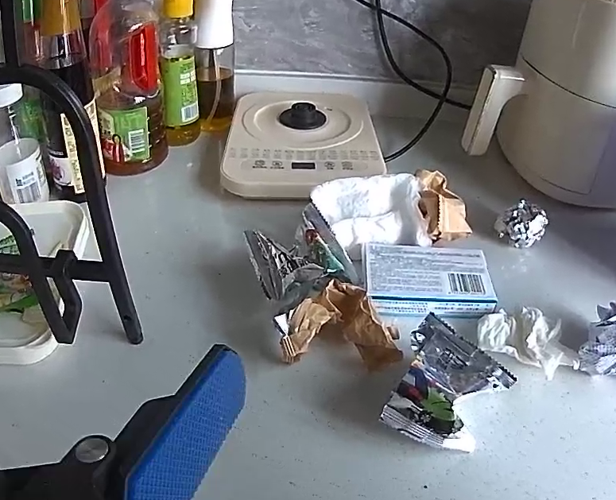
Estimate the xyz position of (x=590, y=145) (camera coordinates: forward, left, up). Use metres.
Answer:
(0.449, -0.297, 0.110)

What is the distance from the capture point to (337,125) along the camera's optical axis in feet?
1.89

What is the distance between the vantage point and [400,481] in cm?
27.3

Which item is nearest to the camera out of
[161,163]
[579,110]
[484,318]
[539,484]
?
[539,484]

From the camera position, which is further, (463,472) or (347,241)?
(347,241)

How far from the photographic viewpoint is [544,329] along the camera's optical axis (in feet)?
1.13

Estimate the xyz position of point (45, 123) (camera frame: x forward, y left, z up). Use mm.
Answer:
(426, 268, 114)

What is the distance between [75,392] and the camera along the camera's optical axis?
0.31m

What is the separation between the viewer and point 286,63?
63.4cm

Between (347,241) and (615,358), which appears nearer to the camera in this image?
(615,358)

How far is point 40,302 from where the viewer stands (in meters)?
0.27

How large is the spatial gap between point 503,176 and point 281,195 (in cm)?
27.3

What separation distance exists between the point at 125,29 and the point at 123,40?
0.01 meters

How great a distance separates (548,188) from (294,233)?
292 millimetres

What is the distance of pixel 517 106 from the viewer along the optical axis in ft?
1.72

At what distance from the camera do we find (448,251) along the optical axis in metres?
0.41

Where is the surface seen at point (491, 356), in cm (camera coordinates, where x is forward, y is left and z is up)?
(35.1, -13.7, -8.4)

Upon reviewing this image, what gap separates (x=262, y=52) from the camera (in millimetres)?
623

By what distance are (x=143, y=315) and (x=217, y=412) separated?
0.29 m

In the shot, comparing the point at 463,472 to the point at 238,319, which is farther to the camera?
the point at 238,319

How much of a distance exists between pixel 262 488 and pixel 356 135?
1.328ft

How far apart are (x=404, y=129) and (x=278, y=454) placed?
0.47m

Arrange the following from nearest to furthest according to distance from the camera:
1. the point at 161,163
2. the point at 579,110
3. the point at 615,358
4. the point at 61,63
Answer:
the point at 615,358, the point at 61,63, the point at 579,110, the point at 161,163
